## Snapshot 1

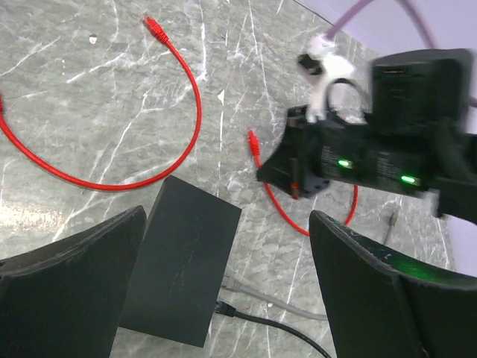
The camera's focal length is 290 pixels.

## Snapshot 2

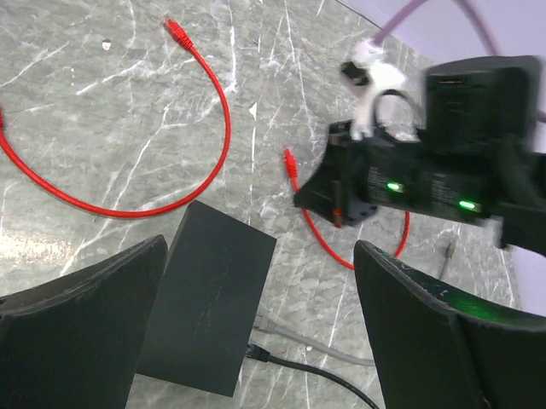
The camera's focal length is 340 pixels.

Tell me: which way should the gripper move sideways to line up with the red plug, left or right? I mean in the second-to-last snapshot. Left
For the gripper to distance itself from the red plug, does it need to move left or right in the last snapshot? Right
